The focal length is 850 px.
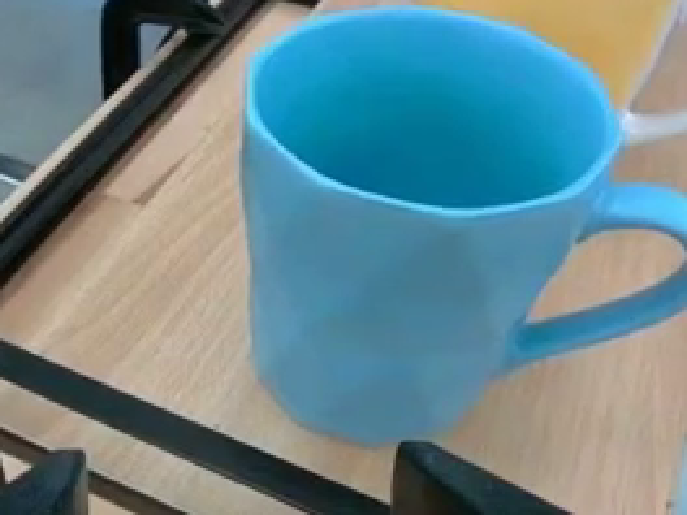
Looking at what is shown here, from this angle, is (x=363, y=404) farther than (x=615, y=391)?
No

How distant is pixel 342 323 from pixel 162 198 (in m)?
0.138

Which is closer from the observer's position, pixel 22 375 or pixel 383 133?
pixel 22 375

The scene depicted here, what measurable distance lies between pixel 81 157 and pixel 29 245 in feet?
0.283

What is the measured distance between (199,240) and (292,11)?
47.5 cm

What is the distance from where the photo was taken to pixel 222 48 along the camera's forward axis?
26.91 inches

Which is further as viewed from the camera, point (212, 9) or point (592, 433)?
point (212, 9)

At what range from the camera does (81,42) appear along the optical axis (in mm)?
2239

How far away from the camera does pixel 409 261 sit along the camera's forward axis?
0.634 feet

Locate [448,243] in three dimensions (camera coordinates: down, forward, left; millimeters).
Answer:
(-3, 189, -21)

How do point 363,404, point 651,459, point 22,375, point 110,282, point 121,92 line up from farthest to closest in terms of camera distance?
1. point 121,92
2. point 110,282
3. point 651,459
4. point 363,404
5. point 22,375

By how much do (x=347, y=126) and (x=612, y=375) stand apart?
4.57 inches

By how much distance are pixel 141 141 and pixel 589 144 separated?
1.393 feet

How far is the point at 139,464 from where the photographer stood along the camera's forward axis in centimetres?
23.7

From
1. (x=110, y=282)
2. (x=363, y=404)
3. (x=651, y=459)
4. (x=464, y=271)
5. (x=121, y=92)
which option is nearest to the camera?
(x=464, y=271)

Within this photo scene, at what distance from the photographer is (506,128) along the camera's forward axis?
0.789 feet

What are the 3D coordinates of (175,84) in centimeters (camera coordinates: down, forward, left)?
(-12.9, 63.1, 12.6)

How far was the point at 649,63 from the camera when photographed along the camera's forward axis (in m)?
0.307

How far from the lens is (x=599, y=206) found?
0.705 feet

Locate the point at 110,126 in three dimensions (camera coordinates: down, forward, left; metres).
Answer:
(-0.093, 0.581, 0.163)

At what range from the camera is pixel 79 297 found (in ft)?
0.922

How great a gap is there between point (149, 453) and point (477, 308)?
0.103 metres

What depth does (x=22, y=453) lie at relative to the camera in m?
0.242
